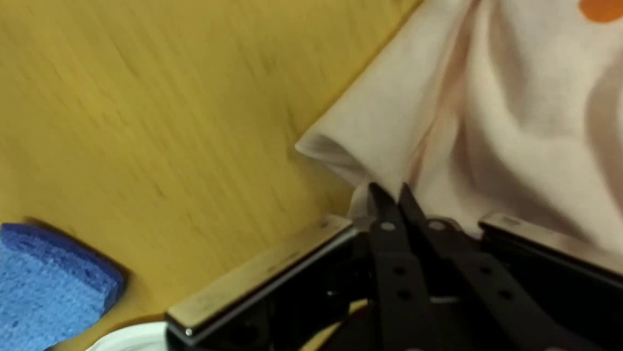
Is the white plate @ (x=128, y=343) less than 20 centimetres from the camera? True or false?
false
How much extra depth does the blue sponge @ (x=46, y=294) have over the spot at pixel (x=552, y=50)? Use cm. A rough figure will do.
8
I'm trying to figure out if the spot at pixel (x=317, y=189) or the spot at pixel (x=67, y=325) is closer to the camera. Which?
spot at pixel (x=317, y=189)
